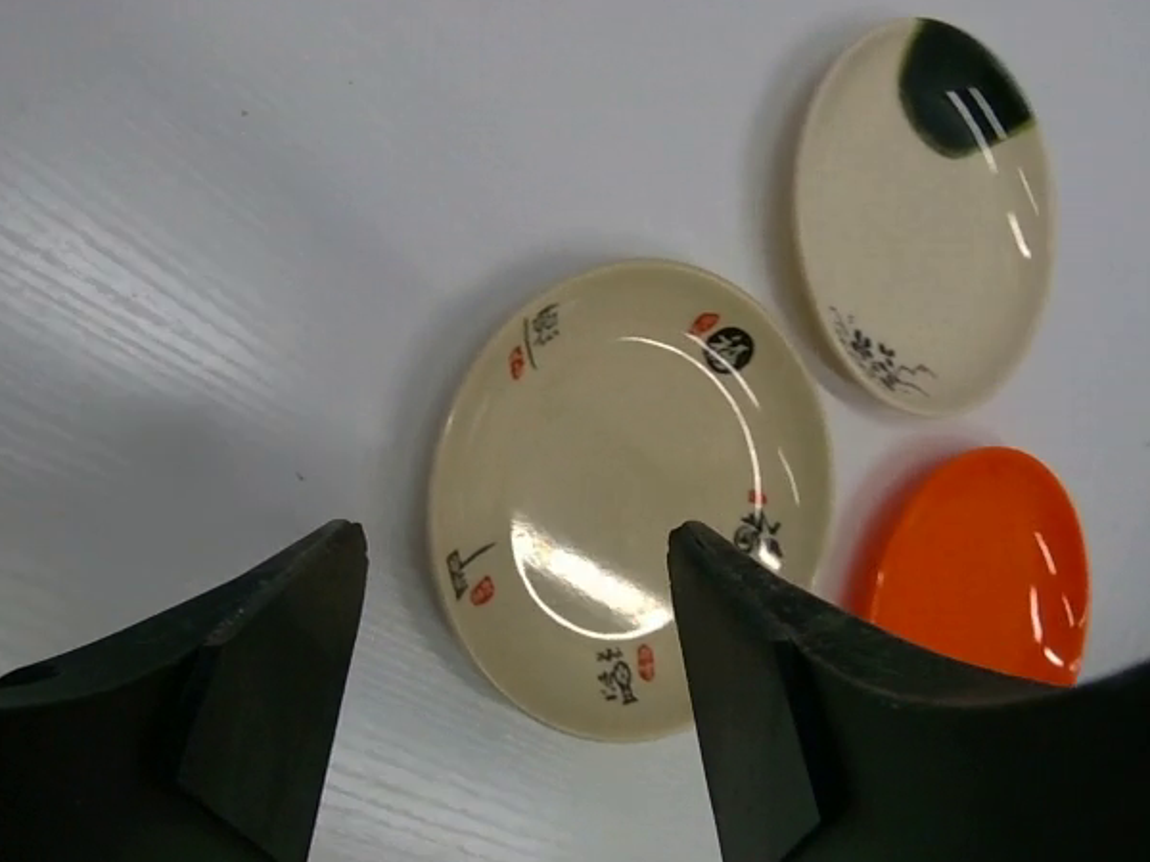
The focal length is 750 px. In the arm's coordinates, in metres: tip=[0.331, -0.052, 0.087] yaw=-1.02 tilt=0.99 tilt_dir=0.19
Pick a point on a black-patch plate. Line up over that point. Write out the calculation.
Black-patch plate: at (924, 217)
Going straight down, the gripper lands at: (420, 519)
Offset right in the picture ≈ 0.210 m
Offset up in the picture ≈ 0.113 m
Picture right, in the arm's axes = (cos(yaw), sin(yaw)) = (cos(-1.02), sin(-1.02)) = (0.523, -0.852)
Picture up, in the arm's axes = (-sin(yaw), cos(yaw)) = (0.852, 0.523)
Move = offset right * picture right + offset up * picture up = 0.210 * (0.523, -0.852) + 0.113 * (0.852, 0.523) = (0.206, -0.120) m
New position = tip + move = (0.331, -0.052) + (0.206, -0.120) = (0.537, -0.172) m
Distance to move = sqrt(0.206^2 + (-0.120)^2) = 0.238 m
Already lined up (within 0.02 m)? 0.238 >= 0.02, so no
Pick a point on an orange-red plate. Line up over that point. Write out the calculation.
Orange-red plate: at (984, 562)
Going straight down, the gripper lands at: (420, 519)
Offset right in the picture ≈ 0.256 m
Offset up in the picture ≈ -0.030 m
Picture right, in the arm's axes = (cos(yaw), sin(yaw)) = (cos(-1.02), sin(-1.02)) = (0.523, -0.852)
Picture up, in the arm's axes = (-sin(yaw), cos(yaw)) = (0.852, 0.523)
Move = offset right * picture right + offset up * picture up = 0.256 * (0.523, -0.852) + (-0.030) * (0.852, 0.523) = (0.108, -0.234) m
New position = tip + move = (0.331, -0.052) + (0.108, -0.234) = (0.439, -0.286) m
Distance to move = sqrt(0.108^2 + (-0.234)^2) = 0.258 m
Already lined up (within 0.02 m)? 0.258 >= 0.02, so no
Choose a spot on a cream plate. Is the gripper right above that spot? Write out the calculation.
Cream plate: at (631, 497)
Going straight down, the gripper lands at: (420, 519)
Offset right in the picture ≈ 0.073 m
Offset up in the picture ≈ 0.004 m
Picture right, in the arm's axes = (cos(yaw), sin(yaw)) = (cos(-1.02), sin(-1.02)) = (0.523, -0.852)
Picture up, in the arm's axes = (-sin(yaw), cos(yaw)) = (0.852, 0.523)
Move = offset right * picture right + offset up * picture up = 0.073 * (0.523, -0.852) + 0.004 * (0.852, 0.523) = (0.042, -0.060) m
New position = tip + move = (0.331, -0.052) + (0.042, -0.060) = (0.373, -0.112) m
Distance to move = sqrt(0.042^2 + (-0.060)^2) = 0.073 m
Lined up (within 0.02 m)? 0.073 >= 0.02, so no
